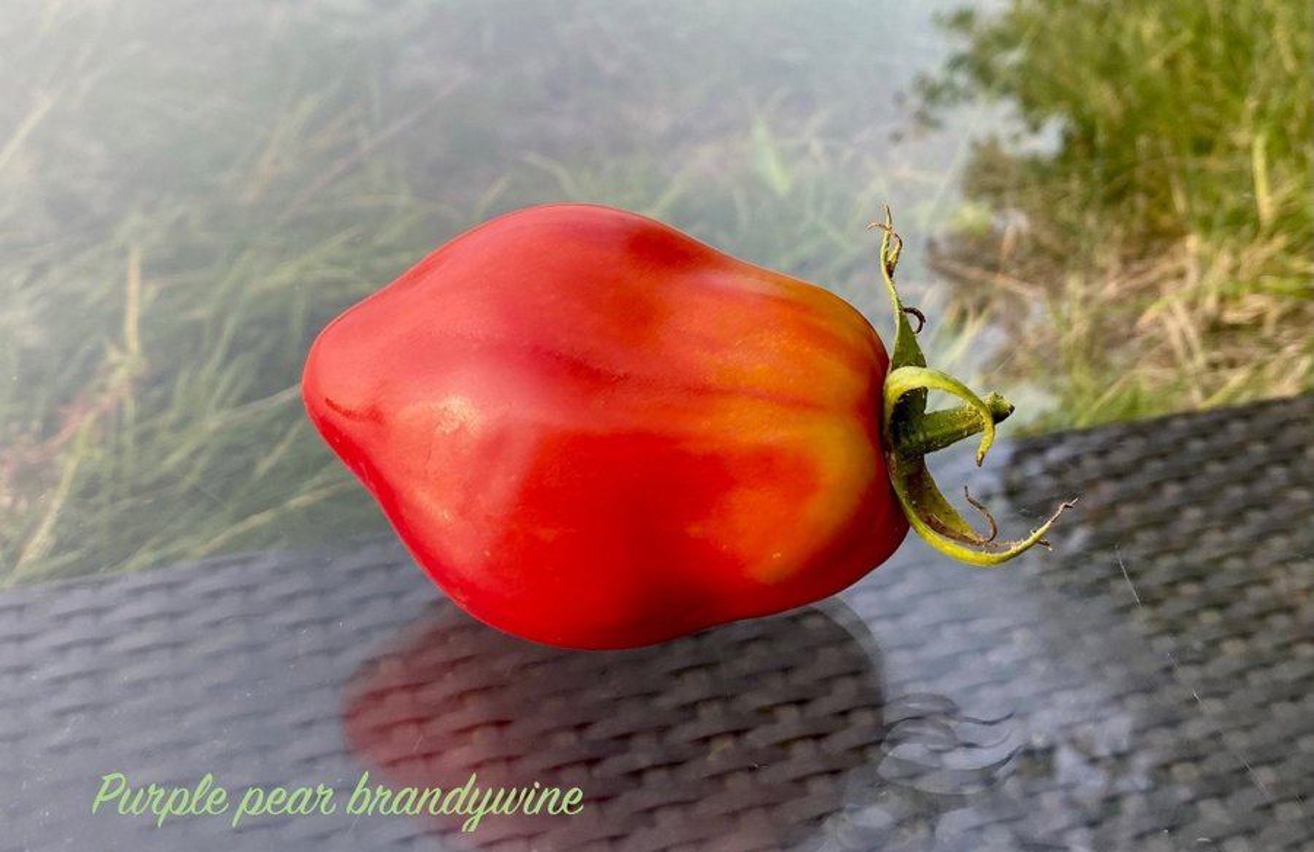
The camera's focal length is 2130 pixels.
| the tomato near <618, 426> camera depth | 12.2 inches |
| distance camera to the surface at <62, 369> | 16.3 inches |
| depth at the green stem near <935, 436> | 12.5 inches |
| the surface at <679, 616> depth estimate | 12.9 inches |
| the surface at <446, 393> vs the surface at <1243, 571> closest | The surface at <446, 393> |
